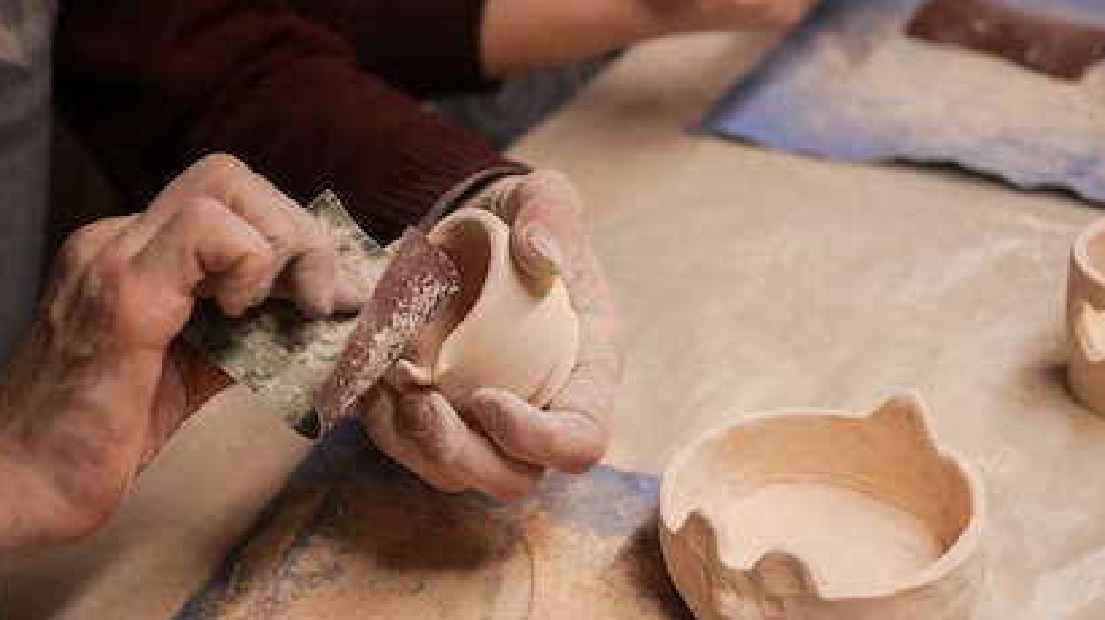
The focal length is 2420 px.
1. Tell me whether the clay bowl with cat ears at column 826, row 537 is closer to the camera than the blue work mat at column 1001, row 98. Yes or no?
Yes.
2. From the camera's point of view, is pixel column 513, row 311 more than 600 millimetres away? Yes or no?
Yes.
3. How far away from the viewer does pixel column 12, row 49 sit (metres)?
Roughly 1.179 metres.
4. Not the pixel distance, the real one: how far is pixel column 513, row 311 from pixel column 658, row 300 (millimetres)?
Roughly 212 millimetres.
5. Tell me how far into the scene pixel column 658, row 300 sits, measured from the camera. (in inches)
Roughly 47.2 inches.
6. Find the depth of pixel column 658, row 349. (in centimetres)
Roughly 116.0 centimetres.
